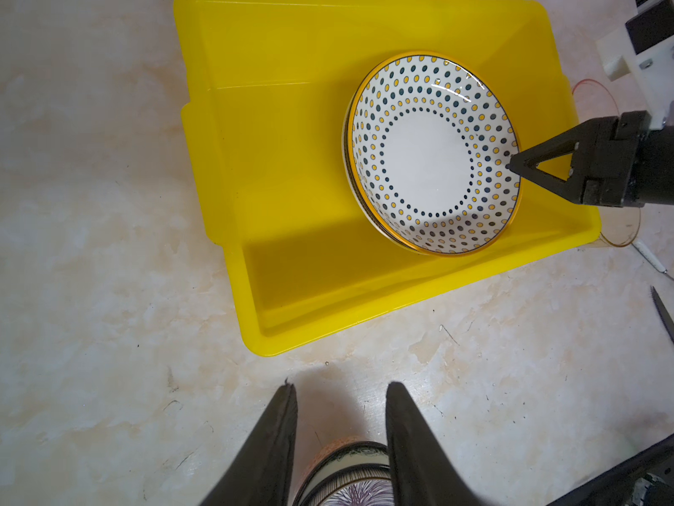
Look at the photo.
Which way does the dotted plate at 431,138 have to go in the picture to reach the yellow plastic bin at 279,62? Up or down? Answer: Up.
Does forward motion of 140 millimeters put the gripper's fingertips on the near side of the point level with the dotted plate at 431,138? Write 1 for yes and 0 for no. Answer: 1
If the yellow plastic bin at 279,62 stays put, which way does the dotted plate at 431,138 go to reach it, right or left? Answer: Left.
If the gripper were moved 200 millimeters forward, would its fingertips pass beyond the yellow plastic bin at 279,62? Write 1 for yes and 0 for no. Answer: 0
